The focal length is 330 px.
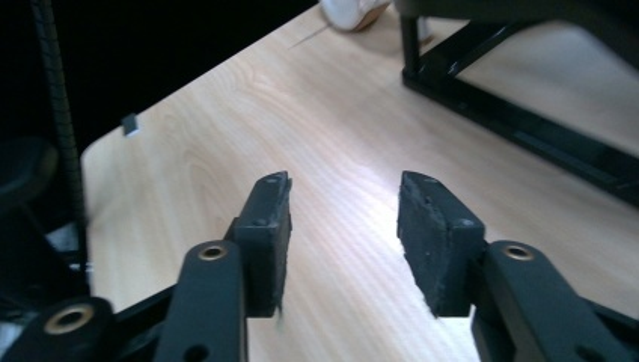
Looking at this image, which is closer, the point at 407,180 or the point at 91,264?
the point at 407,180

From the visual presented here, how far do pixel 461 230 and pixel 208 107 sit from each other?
0.396 meters

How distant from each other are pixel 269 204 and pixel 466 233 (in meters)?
0.047

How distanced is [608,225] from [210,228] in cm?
28.7

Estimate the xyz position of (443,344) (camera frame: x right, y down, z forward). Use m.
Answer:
(0.072, 0.092, 0.184)

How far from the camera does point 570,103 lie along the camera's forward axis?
0.256m

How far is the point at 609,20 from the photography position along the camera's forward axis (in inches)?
6.06

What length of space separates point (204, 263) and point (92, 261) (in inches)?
12.40

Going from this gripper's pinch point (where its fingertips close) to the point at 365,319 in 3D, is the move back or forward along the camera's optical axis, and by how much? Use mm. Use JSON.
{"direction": "forward", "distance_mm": 93}

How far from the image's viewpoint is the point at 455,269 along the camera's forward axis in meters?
0.074

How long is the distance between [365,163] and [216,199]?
144mm

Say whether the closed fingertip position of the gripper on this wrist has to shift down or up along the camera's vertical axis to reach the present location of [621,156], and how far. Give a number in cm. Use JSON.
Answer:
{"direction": "up", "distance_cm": 2.5}

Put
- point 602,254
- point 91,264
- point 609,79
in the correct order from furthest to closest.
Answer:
point 91,264 → point 609,79 → point 602,254

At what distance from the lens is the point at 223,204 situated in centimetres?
30.3

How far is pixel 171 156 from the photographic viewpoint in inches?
14.75

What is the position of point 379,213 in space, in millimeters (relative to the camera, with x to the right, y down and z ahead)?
(46, 24, 248)

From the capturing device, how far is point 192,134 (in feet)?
1.270

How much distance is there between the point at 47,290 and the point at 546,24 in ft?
2.026

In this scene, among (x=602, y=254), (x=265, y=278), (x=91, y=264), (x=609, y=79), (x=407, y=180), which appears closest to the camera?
(x=265, y=278)

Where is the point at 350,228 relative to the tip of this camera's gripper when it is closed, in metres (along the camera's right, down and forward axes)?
(0.016, 0.027, 0.136)

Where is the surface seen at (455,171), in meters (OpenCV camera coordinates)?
(0.106, -0.008, 0.251)

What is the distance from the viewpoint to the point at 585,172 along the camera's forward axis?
212 mm

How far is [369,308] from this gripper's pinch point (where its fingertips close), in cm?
12.3

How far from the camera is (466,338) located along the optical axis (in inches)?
7.19

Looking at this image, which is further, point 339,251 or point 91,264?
point 91,264

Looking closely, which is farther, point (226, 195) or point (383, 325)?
point (226, 195)

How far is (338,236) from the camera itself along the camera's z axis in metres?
0.247
